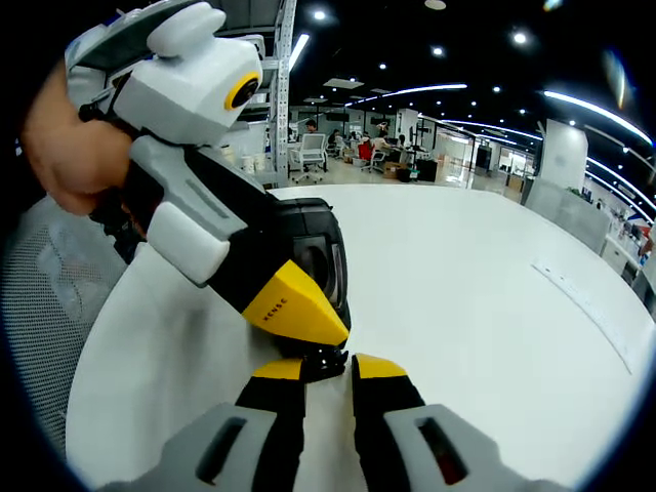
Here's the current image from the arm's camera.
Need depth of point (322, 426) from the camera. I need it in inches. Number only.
3.6
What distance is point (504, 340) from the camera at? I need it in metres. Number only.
0.132
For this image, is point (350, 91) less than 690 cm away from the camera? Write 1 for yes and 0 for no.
1
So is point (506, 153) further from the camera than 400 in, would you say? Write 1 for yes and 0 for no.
0
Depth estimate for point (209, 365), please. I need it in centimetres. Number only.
11.6
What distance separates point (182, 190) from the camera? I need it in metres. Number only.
0.070
